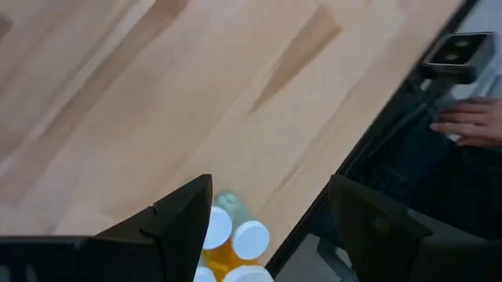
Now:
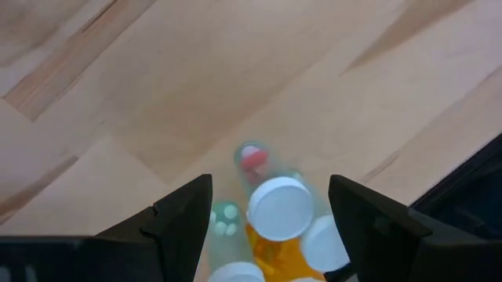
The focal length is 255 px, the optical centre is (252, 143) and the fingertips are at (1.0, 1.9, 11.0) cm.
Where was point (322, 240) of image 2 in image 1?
[247, 236]
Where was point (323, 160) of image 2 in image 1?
[247, 180]
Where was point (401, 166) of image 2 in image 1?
[304, 171]
